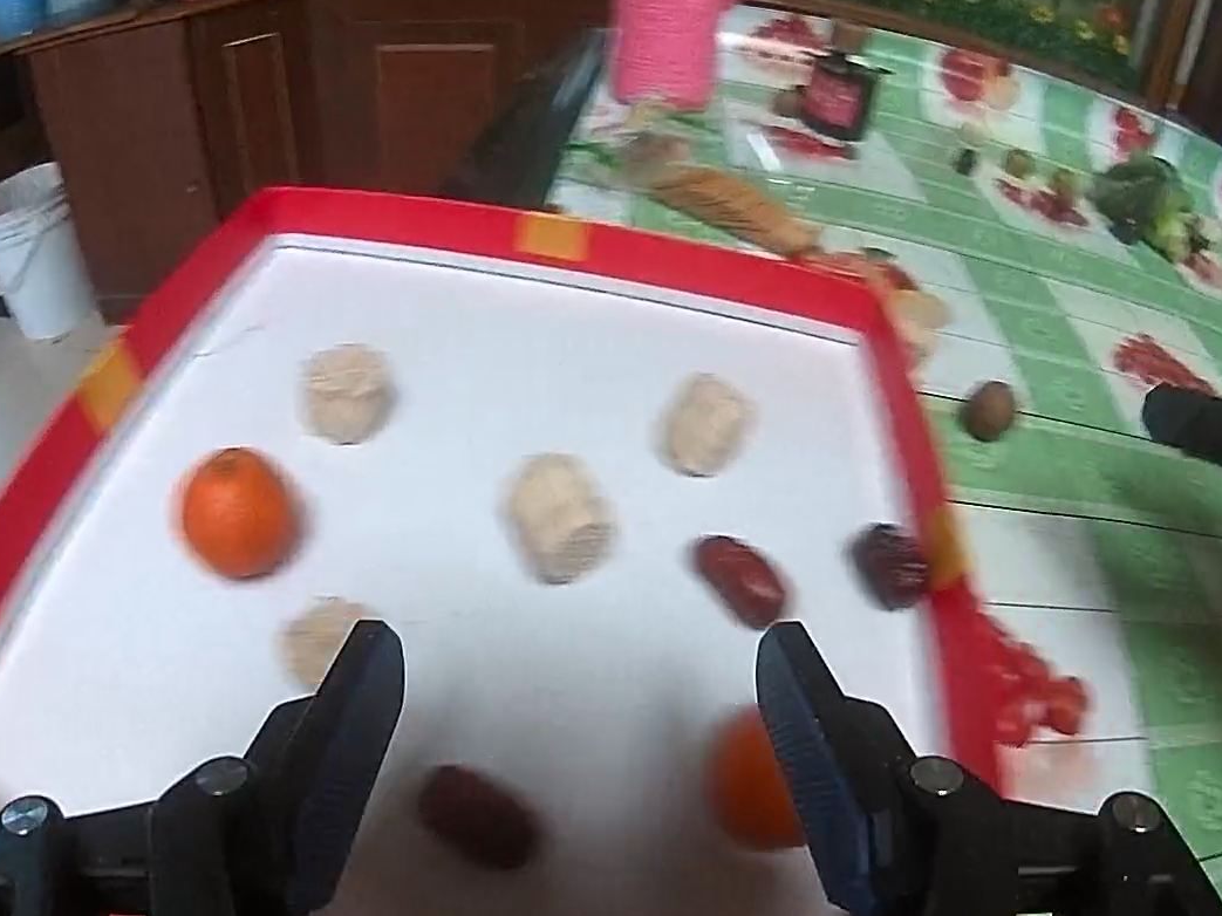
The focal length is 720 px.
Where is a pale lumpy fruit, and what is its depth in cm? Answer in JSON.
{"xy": [349, 396], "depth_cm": 20.1}
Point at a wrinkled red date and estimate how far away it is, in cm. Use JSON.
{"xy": [746, 581], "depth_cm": 18.1}
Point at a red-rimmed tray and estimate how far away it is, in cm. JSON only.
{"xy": [82, 660], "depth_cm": 15.0}
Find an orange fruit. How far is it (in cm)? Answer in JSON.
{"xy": [238, 506], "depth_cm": 16.1}
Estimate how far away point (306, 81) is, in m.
1.225
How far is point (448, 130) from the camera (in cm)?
131.4
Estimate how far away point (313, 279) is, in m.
0.272
